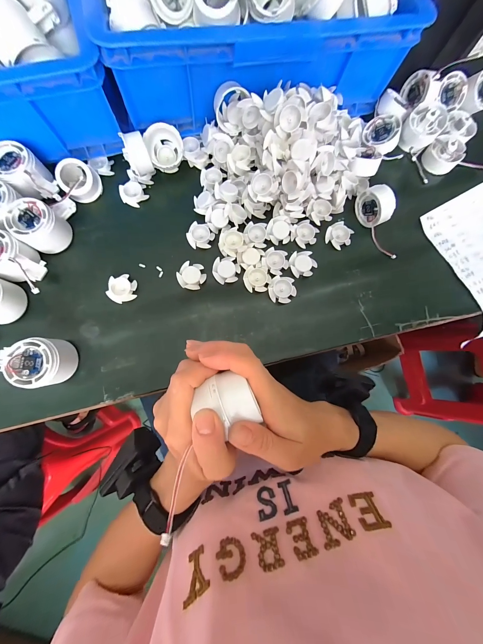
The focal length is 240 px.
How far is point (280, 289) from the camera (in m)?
0.342
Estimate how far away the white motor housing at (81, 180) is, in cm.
35.2
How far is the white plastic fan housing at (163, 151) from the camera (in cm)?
35.1
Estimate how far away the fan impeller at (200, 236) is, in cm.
35.9
